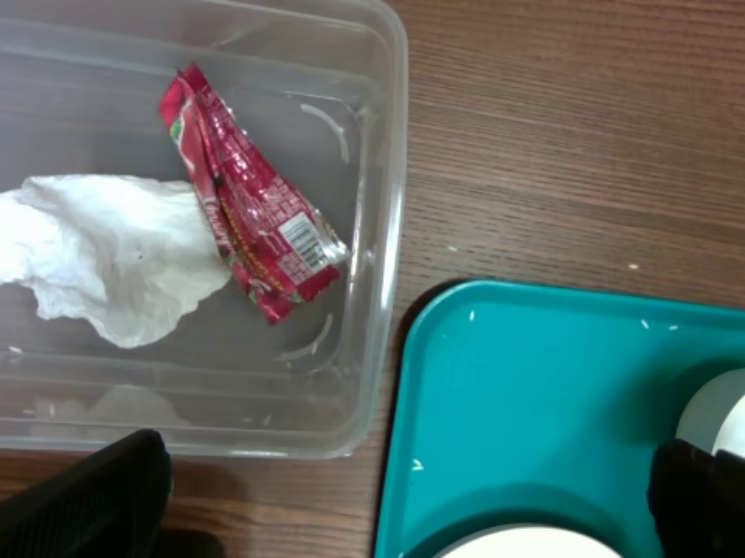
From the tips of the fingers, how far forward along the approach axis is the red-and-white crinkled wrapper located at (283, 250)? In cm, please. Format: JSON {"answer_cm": 19}
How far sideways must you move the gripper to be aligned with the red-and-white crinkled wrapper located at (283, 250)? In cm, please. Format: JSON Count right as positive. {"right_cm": -7}
